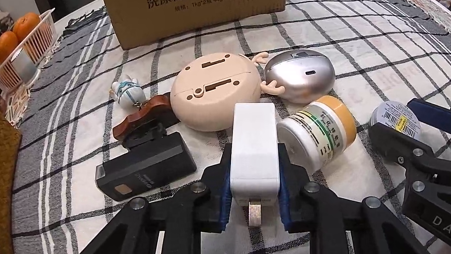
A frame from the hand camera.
Starting at the middle of the photo, does the path to the small figurine at (129, 95) head towards or away from the right border?

Away from

If the lens is focused on the small figurine at (129, 95), should I tell the photographer to turn the focus farther or nearer to sharpen the white charger block at (253, 178)?

Nearer

If you widened the canvas to add room next to the small figurine at (129, 95) on the side away from the white charger block at (253, 178), which edge would you extend, left or right?

Left

A helper must lay a rope straight from the camera to one object. Which requires the shortest rope, the small figurine at (129, 95) or the white charger block at (253, 178)?

The white charger block

